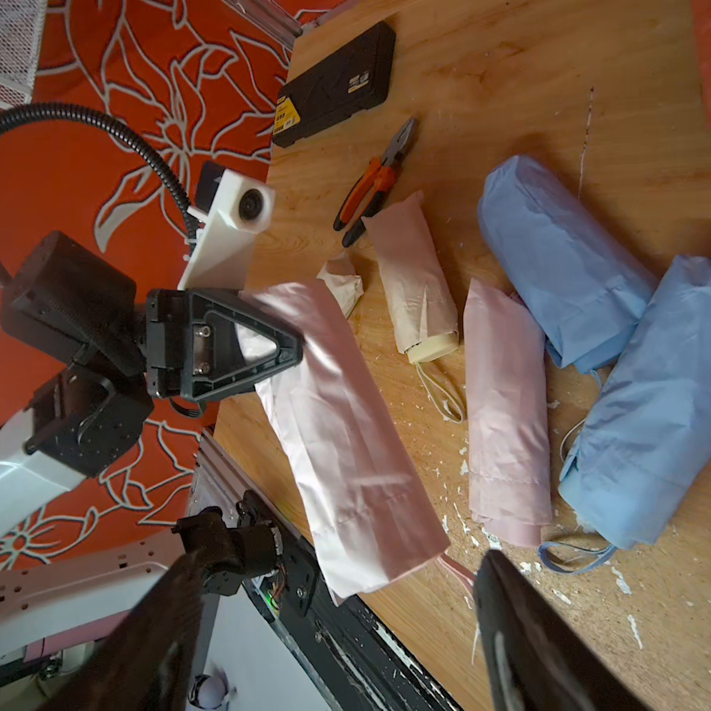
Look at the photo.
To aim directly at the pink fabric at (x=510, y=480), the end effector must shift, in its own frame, down.
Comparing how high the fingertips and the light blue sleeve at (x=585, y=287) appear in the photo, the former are lower.
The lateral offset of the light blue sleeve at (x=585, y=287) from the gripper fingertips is 6.8 in to the right.
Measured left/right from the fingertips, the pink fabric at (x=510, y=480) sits 4.9 in to the right.
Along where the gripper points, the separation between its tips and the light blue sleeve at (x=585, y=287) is 8.4 in.
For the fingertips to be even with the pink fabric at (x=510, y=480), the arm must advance 6.5 in.
